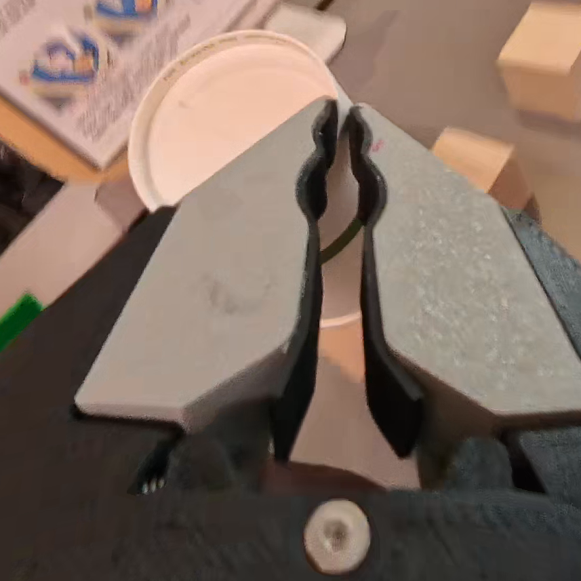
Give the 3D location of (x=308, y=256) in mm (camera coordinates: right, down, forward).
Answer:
(3, -6, 87)

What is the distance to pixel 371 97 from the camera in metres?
0.45

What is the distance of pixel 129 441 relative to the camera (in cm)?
6.9

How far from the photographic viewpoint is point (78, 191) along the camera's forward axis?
2.125 feet

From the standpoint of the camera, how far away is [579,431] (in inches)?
2.59

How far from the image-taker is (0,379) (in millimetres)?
76

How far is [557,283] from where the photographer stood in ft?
0.26

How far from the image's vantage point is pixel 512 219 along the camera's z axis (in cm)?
9.0

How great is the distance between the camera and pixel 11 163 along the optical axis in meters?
2.57

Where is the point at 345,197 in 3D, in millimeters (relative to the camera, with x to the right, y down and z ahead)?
(16, -28, 155)

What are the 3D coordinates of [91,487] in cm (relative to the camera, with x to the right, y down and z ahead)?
(-2.0, 1.9, 6.6)

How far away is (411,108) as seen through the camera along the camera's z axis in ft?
1.39
